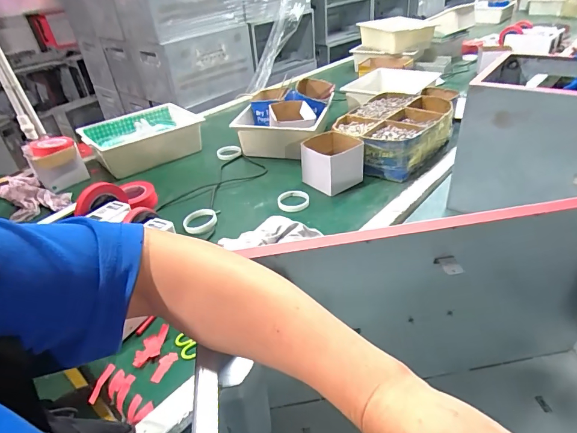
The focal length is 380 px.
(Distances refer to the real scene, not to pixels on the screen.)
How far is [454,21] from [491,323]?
6.284ft

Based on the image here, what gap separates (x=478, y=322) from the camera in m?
0.573

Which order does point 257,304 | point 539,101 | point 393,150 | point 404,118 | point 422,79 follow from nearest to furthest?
point 257,304
point 539,101
point 393,150
point 404,118
point 422,79

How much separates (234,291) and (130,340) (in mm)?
506

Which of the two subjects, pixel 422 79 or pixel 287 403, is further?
pixel 422 79

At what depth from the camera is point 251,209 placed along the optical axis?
102.5 cm

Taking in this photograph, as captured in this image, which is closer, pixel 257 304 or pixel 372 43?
pixel 257 304

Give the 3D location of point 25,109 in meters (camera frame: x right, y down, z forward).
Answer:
(-0.850, -0.347, 1.226)

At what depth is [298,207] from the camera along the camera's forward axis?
3.260 ft

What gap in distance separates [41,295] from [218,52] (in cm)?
179.2

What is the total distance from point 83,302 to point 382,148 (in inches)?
35.25

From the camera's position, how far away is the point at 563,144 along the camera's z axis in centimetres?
74.0

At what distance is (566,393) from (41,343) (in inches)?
27.55

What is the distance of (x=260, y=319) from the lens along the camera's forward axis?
252mm

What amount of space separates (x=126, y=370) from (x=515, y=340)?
62.8 centimetres

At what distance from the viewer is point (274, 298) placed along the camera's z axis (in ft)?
0.838

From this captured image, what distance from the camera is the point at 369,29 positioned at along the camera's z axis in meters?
2.089

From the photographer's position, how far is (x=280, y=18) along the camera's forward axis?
84.36 inches

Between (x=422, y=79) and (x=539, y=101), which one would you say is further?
(x=422, y=79)

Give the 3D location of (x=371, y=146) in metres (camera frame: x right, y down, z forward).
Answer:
(0.229, -0.193, 1.037)

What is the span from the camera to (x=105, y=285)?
253 millimetres

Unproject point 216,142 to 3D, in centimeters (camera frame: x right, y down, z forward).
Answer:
(-28.3, -29.2, 149.6)

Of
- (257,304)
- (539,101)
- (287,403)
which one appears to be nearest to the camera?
(257,304)
